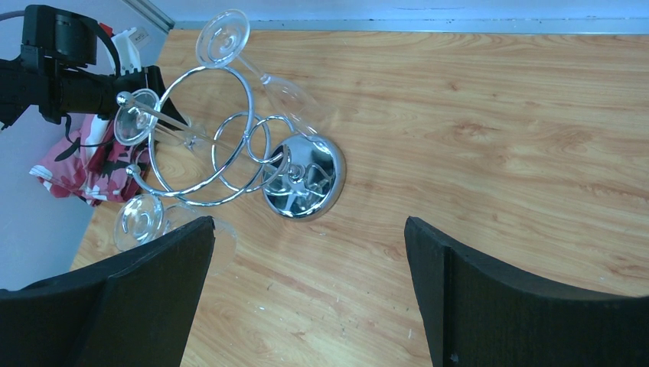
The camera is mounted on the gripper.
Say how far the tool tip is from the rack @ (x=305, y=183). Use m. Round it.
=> 0.36 meters.
